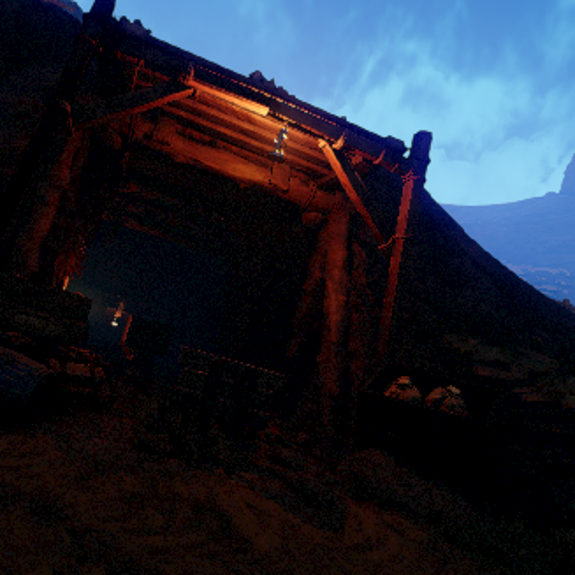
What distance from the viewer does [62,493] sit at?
379cm

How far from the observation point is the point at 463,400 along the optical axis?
702 centimetres

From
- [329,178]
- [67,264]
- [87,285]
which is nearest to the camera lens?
[329,178]

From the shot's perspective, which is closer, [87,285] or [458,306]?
[458,306]

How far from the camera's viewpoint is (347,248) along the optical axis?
9.88 meters

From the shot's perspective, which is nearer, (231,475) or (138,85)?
(231,475)

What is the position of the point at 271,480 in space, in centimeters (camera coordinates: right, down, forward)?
(-17, 191, 547)

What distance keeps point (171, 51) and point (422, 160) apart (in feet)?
12.4

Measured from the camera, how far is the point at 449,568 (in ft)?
15.4

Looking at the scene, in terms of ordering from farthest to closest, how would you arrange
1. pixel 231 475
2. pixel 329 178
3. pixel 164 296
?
pixel 164 296, pixel 329 178, pixel 231 475

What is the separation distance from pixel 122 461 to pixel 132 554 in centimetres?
157

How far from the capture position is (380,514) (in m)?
5.67

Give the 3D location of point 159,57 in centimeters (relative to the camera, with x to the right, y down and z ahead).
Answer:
(-164, -290, 715)

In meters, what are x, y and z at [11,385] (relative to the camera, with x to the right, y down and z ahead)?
(-2.43, 0.87, 4.77)

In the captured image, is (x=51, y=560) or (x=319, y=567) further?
(x=319, y=567)

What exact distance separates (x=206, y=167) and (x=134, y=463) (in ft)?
19.8

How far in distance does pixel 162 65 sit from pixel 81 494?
5.38 m

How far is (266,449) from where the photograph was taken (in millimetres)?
6784

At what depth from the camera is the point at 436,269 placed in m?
11.6

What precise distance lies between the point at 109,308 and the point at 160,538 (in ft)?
76.8

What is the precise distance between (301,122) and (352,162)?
1629mm

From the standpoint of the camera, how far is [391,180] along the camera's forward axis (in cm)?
1309

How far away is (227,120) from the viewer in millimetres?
8939
